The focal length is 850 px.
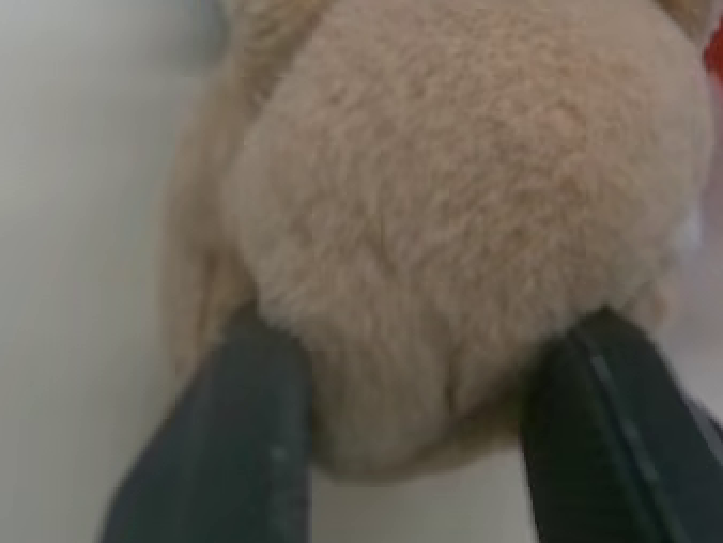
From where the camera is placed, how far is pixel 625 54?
8.5 centimetres

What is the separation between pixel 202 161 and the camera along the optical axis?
105 millimetres

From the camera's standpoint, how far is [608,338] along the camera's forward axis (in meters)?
0.078

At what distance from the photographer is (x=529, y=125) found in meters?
0.080

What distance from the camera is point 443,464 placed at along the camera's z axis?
88 millimetres

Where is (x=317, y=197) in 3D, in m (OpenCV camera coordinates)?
(-0.004, -0.007, 0.083)

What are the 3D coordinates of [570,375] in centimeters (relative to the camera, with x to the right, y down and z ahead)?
(1.8, 0.9, 7.5)

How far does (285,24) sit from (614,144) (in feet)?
0.127

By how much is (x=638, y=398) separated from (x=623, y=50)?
0.116 ft

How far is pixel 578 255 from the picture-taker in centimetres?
8.1

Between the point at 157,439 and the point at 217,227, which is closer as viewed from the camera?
the point at 157,439

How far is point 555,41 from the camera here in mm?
83

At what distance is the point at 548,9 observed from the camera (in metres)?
0.085

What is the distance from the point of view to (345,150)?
8.3cm

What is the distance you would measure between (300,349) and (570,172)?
3.0cm

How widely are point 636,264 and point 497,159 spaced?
1.8cm

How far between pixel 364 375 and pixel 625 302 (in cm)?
2.7

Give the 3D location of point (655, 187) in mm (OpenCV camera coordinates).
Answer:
(29, -8, 83)

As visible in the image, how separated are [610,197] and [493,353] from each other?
0.018 m
